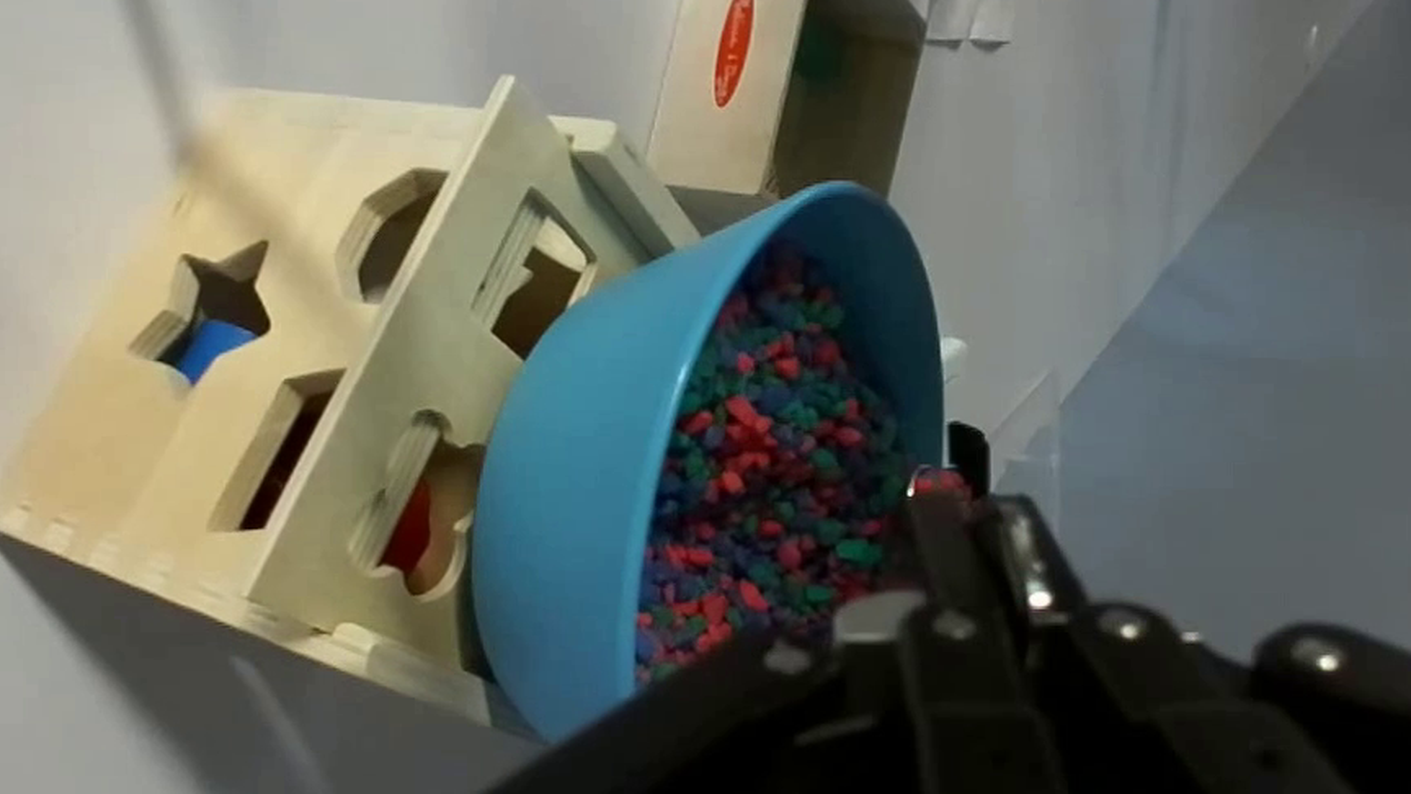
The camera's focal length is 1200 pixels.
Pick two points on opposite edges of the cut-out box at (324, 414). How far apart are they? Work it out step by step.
Actual size ≈ 13.8 cm
Edges: (238, 627), (449, 107)
Size in pixels = √((449 − 238)² + (627 − 107)²) = 561 px
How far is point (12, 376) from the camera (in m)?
0.31
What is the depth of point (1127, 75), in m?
1.20
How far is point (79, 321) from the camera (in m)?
0.32
